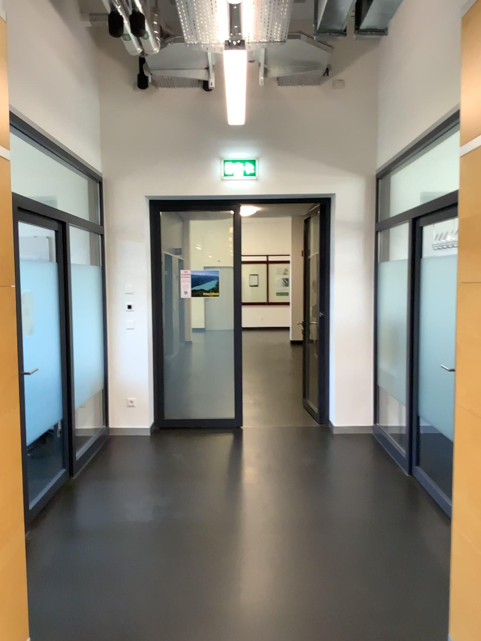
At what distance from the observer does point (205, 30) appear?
3742 mm

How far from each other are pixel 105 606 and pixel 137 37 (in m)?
3.68

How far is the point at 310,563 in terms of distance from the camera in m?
2.97

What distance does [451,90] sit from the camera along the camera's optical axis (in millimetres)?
3389

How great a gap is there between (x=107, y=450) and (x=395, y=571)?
9.63ft

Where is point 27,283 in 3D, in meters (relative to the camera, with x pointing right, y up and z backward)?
(-1.49, 0.21, -3.74)

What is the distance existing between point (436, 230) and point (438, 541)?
2083 millimetres

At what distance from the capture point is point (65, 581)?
2836 millimetres

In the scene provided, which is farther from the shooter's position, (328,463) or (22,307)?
(328,463)

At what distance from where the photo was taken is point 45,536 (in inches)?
131

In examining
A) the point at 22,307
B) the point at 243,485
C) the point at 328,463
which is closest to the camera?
the point at 22,307

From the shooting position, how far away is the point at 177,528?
3.40m

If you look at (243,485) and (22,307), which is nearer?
(22,307)

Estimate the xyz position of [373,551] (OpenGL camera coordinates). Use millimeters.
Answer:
(779, -1382, -3090)

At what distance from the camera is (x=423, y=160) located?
3926 mm

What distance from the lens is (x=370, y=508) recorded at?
365 cm

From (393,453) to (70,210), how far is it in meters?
3.41

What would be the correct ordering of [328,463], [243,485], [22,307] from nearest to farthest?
[22,307] → [243,485] → [328,463]

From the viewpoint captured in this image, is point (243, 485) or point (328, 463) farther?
point (328, 463)

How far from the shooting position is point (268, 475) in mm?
4242

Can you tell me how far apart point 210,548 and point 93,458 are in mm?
1952

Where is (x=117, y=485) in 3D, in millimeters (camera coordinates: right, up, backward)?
(-943, -1336, -4113)

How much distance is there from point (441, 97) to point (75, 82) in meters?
2.95
